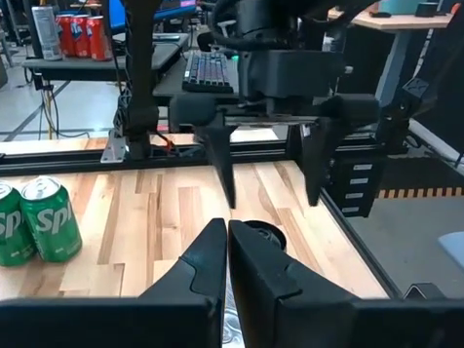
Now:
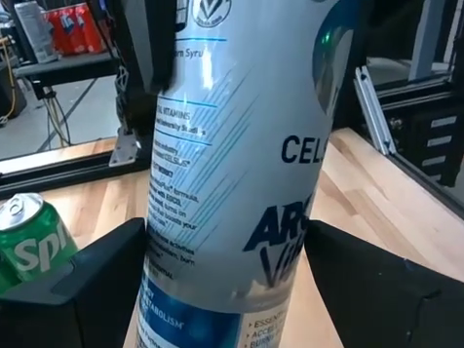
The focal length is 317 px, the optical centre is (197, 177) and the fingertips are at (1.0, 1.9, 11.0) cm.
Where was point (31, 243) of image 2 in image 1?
[50, 212]
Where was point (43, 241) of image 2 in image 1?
[57, 212]
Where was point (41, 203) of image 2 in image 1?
[59, 185]
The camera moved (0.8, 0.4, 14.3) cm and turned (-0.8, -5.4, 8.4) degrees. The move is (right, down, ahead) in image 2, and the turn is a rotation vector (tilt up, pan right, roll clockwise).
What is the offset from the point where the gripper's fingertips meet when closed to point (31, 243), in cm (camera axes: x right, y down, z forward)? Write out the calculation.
Match in image 1: (50, 212)
Lens distortion: small
Without the rotation = (50, 212) rotated by (0.8, 5.4, -8.4) degrees = (91, 224)
Parallax in x = 91 - 31 = 60 px
Pixels from centre = 91 - 197 = -106 px
Depth = (focal length * move right - pixels from centre * move ahead) / parallax = (317 * 0.8 - (-106) * 14.3) / 60 = (253.6 - (-1515.8)) / 60 = 1769.4 / 60 = 29.5 cm
Right of the camera ≈ -15.6 cm
Down from the camera ≈ 6.2 cm
From the fingertips = (right, down, depth) - fingertips = (-15.6, 6.2, 29.5) - (1.0, 1.9, 11.0) = (-16.6, 4.3, 18.5) cm
Would closing now pinch that exact spot? no
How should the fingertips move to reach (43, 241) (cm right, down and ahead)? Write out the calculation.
Match in image 1: (57, 212)
Lens distortion: small
Without the rotation = (57, 212) rotated by (0.8, 5.4, -8.4) degrees = (97, 224)
Parallax in x = 97 - 43 = 54 px
Pixels from centre = 97 - 197 = -100 px
Depth = (focal length * move right - pixels from centre * move ahead) / parallax = (317 * 0.8 - (-100) * 14.3) / 54 = (253.6 - (-1430)) / 54 = 1683.6 / 54 = 31.2 cm
Right of the camera ≈ -15.3 cm
Down from the camera ≈ 6.3 cm
From the fingertips = (right, down, depth) - fingertips = (-15.3, 6.3, 31.2) - (1.0, 1.9, 11.0) = (-16.3, 4.4, 20.2) cm
Would closing now pinch that exact spot? no
